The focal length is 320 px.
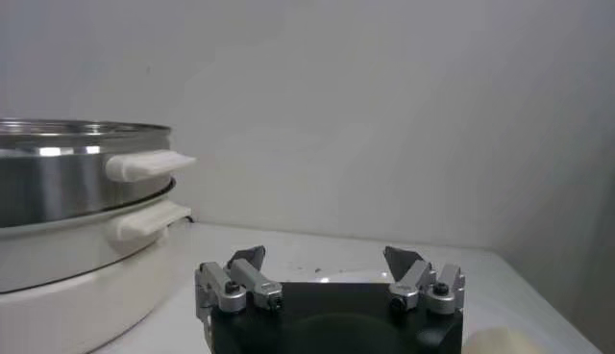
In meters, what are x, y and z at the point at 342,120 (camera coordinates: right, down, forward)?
(0.060, -0.110, 0.605)

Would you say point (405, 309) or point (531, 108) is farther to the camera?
point (531, 108)

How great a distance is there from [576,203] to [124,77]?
36.22 inches

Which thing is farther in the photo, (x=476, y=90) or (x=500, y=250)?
(x=500, y=250)

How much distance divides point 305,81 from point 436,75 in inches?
9.45

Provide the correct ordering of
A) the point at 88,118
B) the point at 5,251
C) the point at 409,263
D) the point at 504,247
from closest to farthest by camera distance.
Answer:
the point at 409,263 < the point at 5,251 < the point at 504,247 < the point at 88,118

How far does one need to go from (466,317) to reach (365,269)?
0.541 feet

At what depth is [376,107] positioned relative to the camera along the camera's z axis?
0.590 metres

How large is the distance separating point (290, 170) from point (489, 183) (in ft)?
1.247

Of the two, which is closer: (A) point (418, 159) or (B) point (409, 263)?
(B) point (409, 263)

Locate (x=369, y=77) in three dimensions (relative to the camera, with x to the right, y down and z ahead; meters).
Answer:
(0.108, -0.186, 0.581)

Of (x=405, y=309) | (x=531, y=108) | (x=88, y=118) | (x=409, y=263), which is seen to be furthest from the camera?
(x=88, y=118)

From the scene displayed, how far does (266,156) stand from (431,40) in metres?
0.374

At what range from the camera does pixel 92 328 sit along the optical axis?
0.995ft

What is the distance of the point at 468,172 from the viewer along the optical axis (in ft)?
1.922

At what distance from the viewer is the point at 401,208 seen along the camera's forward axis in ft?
2.040

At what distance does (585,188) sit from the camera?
22.03 inches

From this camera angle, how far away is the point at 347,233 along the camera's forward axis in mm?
652

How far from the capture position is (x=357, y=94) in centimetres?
59.1

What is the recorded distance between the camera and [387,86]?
57.9cm

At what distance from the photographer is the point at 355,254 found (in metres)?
0.582

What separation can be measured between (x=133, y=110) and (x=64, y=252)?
0.479 m

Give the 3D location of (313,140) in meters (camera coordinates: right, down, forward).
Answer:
(0.005, -0.074, 0.622)
